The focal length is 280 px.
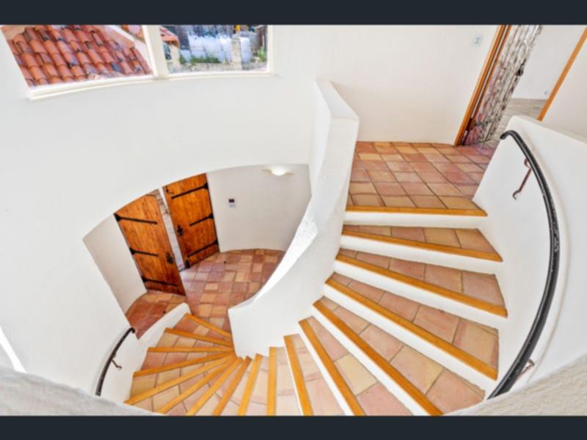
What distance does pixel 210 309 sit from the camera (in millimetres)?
4844

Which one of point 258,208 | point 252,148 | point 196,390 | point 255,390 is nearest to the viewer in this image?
point 255,390

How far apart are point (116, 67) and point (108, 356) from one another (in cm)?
302

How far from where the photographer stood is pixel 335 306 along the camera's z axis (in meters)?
2.45

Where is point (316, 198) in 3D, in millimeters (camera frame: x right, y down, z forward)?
(182, -171, 2186)

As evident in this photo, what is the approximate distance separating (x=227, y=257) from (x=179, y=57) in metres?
3.95

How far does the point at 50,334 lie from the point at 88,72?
2.31 meters

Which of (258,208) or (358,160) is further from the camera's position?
(258,208)

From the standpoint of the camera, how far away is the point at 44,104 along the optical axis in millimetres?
2119

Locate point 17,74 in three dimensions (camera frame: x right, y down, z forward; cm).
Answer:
(-195, -103, 196)

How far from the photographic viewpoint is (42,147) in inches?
85.0

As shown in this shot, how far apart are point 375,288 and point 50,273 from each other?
2.74 metres

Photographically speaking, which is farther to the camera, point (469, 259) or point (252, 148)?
point (252, 148)

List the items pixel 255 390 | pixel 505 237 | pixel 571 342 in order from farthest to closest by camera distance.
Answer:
pixel 255 390 > pixel 505 237 > pixel 571 342

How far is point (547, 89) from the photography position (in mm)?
6883

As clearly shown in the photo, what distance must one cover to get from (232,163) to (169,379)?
9.58 feet

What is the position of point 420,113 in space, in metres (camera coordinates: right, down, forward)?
(1.77, -1.48, 3.85)

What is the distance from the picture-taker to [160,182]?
3424 millimetres

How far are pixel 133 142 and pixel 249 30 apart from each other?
1.84m

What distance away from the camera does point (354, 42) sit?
131 inches

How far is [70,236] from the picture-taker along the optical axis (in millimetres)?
2527

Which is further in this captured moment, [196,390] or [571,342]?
[196,390]

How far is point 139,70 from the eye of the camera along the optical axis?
282 cm
